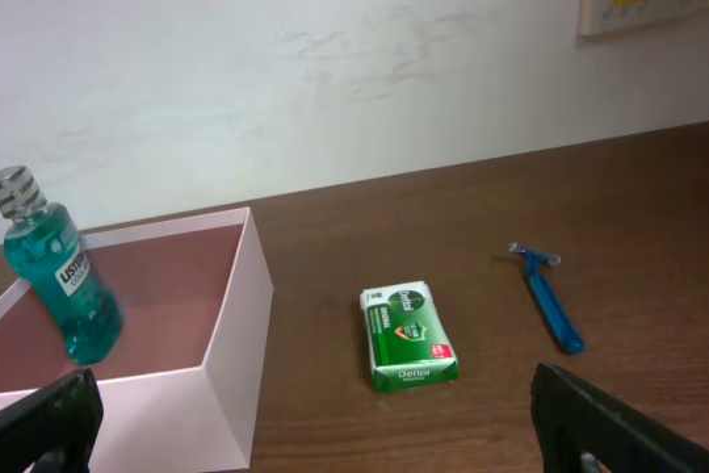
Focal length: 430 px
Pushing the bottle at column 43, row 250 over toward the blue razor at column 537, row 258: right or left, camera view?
right

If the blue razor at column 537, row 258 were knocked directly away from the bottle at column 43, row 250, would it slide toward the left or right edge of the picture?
right

